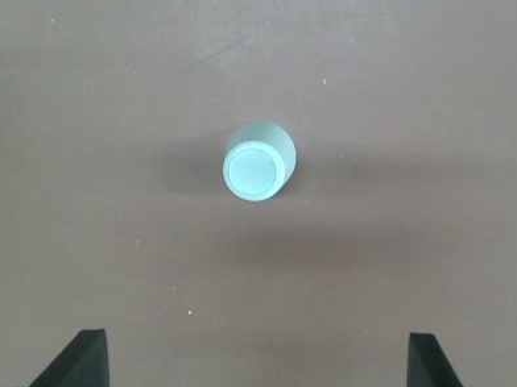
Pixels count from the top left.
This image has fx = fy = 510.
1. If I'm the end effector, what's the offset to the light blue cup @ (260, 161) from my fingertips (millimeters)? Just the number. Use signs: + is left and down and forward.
[20, -24, 301]
